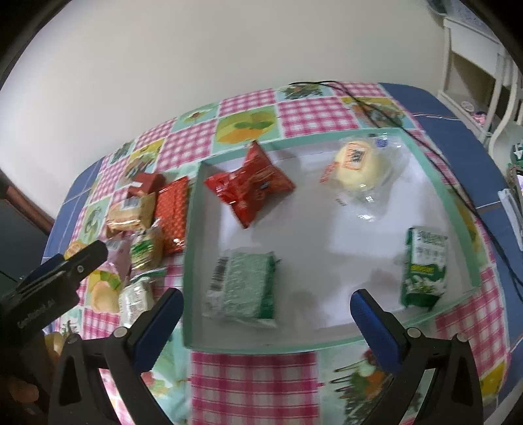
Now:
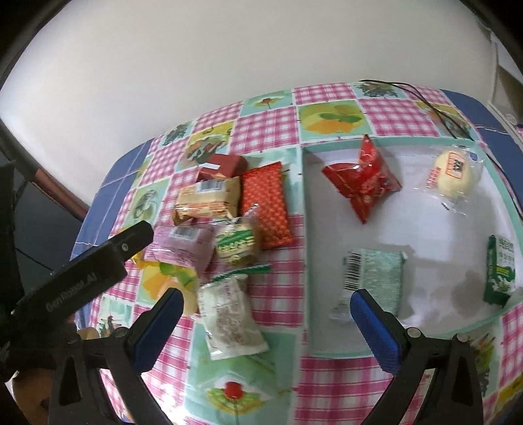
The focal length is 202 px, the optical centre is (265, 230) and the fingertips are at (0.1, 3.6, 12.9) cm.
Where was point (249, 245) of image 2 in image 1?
[149, 252]
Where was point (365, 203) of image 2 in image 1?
[242, 208]
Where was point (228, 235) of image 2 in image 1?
[137, 244]
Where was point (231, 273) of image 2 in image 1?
[139, 277]
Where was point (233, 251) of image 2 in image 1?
[139, 258]
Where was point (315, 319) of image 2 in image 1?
[189, 316]
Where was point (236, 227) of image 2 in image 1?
[143, 238]
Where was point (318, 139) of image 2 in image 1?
[225, 149]
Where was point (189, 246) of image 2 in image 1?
[113, 255]
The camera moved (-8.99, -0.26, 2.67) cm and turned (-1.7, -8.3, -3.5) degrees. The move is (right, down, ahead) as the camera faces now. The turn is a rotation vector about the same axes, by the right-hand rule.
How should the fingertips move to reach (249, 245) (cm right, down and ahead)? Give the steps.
Match in image 1: (149, 252)
Lens distortion: too large to triangulate
Depth ≈ 19.7 cm
Right of the camera = (x - centre x) · depth / focal length = (249 - 265) · 19.7 / 202 = -1.6 cm
Down from the camera = (y - centre y) · depth / focal length = (245 - 230) · 19.7 / 202 = 1.5 cm
Offset = (right, down, depth) - fingertips = (-1.6, 1.5, 19.7) - (0.1, 3.6, 12.9) = (-1.7, -2.1, 6.8) cm
Between the fingers? no
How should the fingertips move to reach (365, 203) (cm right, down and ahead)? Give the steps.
Match in image 1: (242, 208)
Lens distortion: too large to triangulate
Depth ≈ 18.0 cm
Right of the camera ≈ 9.9 cm
Down from the camera ≈ -2.6 cm
Offset = (right, down, depth) - fingertips = (9.9, -2.6, 18.0) - (0.1, 3.6, 12.9) = (9.8, -6.2, 5.1) cm
Between the fingers? no
